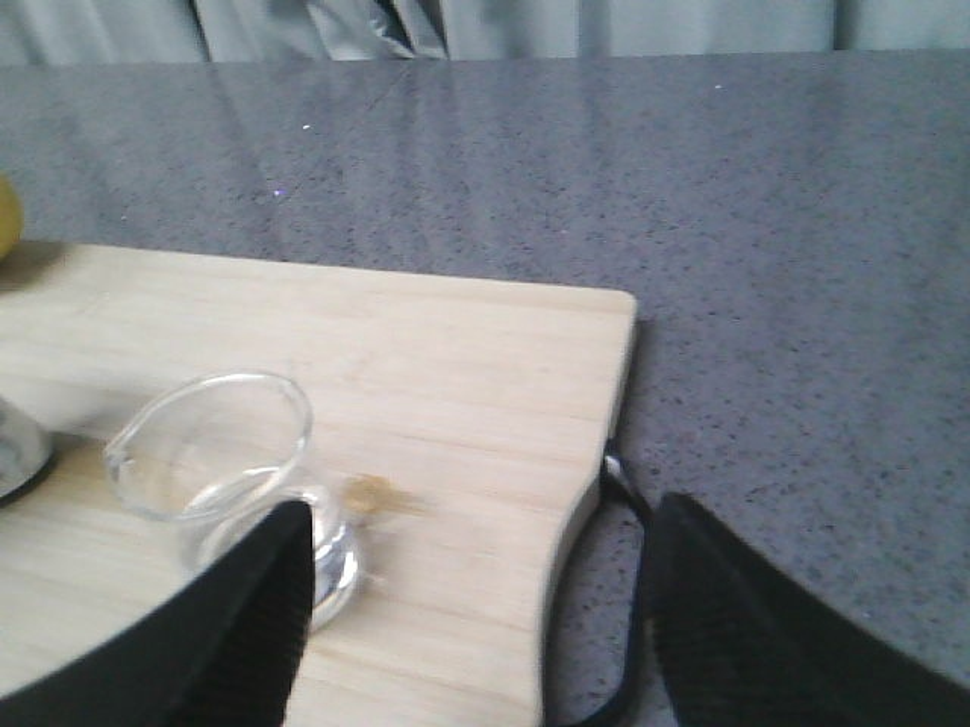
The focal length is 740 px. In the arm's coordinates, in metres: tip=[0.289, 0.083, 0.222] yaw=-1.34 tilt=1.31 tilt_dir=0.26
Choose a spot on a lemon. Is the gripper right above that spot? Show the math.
Lemon: at (11, 212)
Spot straight below the gripper: below the picture
Gap right in the picture ≈ -0.232 m
Gap up in the picture ≈ 0.260 m
Picture right, in the arm's axes = (cos(yaw), sin(yaw)) = (cos(-1.34), sin(-1.34)) = (0.229, -0.973)
Picture up, in the arm's axes = (-sin(yaw), cos(yaw)) = (0.973, 0.229)
Move = gap right · picture right + gap up · picture up = -0.232 · (0.229, -0.973) + 0.260 · (0.973, 0.229) = (0.200, 0.285) m
Target = tip + move = (0.289, 0.083) + (0.200, 0.285) = (0.489, 0.368) m
Length of the move = √(0.200² + 0.285²) = 0.348 m
Lined up (within 0.02 m)? 0.348 ≥ 0.02, so no
